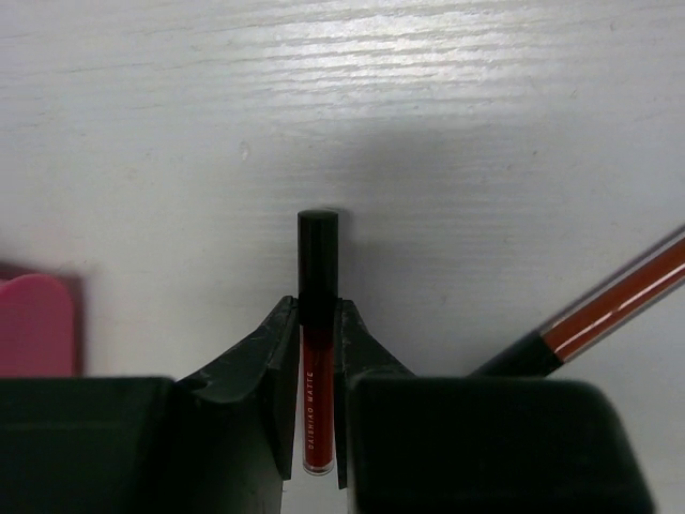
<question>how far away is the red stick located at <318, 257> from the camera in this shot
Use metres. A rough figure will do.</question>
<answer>About 0.13 metres.</answer>
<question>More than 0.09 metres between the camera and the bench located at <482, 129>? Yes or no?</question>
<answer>Yes.</answer>
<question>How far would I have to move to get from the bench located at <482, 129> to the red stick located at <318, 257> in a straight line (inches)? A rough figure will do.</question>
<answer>About 3 inches.</answer>
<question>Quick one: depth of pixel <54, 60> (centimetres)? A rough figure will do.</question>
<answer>About 14 centimetres.</answer>
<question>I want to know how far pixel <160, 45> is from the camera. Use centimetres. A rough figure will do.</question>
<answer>About 14 centimetres.</answer>
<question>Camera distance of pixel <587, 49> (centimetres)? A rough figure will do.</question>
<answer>About 12 centimetres.</answer>
